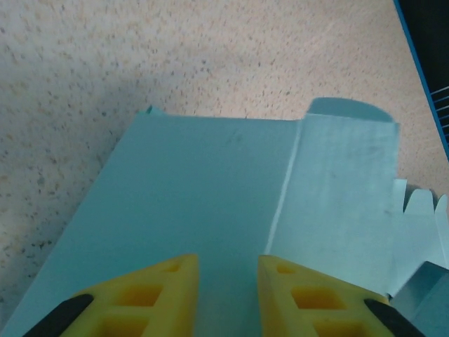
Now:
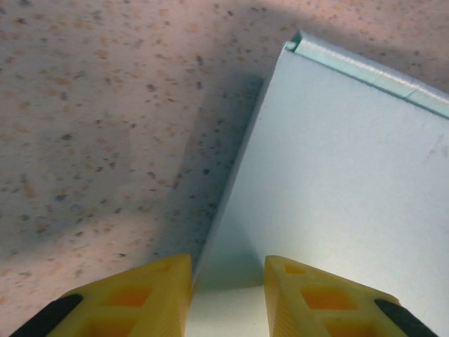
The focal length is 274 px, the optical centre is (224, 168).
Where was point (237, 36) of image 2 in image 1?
[11, 46]
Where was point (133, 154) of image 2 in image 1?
out of view
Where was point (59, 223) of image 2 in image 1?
out of view
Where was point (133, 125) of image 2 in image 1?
out of view
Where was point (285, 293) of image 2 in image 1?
on the gripper
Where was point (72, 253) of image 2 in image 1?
out of view
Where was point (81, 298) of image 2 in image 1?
on the gripper
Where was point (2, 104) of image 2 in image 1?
out of view
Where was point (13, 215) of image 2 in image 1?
out of view
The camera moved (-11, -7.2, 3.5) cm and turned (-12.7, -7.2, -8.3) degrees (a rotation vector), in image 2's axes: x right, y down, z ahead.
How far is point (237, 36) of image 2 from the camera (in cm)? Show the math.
In image 1: (11, 46)
Lens distortion: small
Corrected for the turn = (11, 46) rotated by (12.7, 7.2, 8.3) degrees = (61, -51)
Shift in x = 61 - 237 = -176 px
Pixels from centre = 61 - 224 = -163 px
Depth = (focal length * move right - pixels from centre * move ahead) / shift = (274 * (-11) - (-163) * 3.5) / (-176) = (-3014 - (-570.5)) / (-176) = -2443.5 / (-176) = 13.9 cm
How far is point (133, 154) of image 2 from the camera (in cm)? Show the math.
In image 1: out of view, so can't triangulate
Depth by eye: about 11.6 cm
